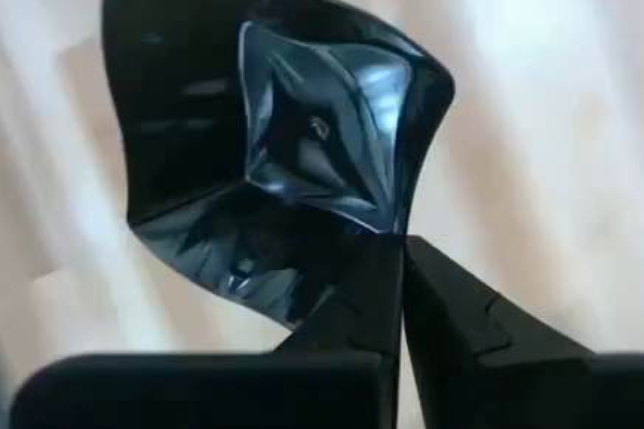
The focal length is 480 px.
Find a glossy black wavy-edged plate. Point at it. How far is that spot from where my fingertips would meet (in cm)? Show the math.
Where the fingertips would meet: at (401, 252), depth ≈ 10.9 cm
Glossy black wavy-edged plate: at (284, 100), depth ≈ 12.3 cm
Forward = object depth - fingertip depth = 12.3 - 10.9 = 1.4 cm
Right of the fingertips ≈ -2.8 cm
Down from the fingertips ≈ -3.6 cm
Distance = √(forward² + right² + down²) = √(1.4² + (-2.8)² + (-3.6)²) = 4.8 cm
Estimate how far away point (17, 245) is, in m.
0.352
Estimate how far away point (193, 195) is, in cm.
13.7
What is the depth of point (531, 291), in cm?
30.1
